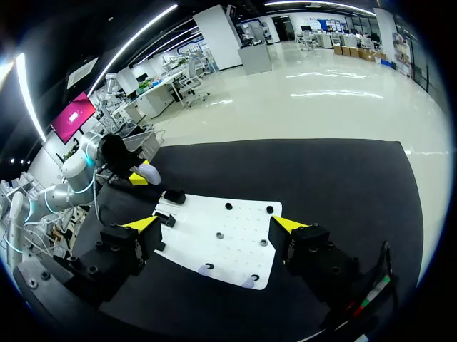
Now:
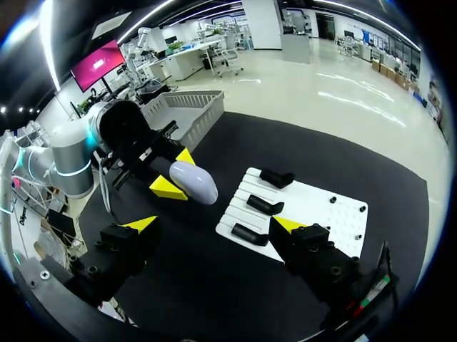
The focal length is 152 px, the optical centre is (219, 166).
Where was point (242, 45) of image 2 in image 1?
[207, 70]
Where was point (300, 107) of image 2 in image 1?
[266, 117]
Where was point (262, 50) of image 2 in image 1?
[227, 69]
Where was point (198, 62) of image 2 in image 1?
[169, 96]
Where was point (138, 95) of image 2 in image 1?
hidden
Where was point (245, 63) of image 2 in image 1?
[212, 86]
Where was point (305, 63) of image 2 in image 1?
[267, 70]
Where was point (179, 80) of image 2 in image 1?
[154, 117]
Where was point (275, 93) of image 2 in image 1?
[241, 110]
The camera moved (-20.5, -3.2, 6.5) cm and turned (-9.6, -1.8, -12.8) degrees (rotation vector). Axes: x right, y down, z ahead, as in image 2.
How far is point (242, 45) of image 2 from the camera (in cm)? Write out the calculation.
Same point in image 1: (207, 70)
Lens distortion: too large to triangulate
Depth: about 395.7 cm
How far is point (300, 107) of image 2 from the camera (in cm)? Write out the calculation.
Same point in image 1: (266, 117)
Lens distortion: too large to triangulate
Depth: about 159.4 cm
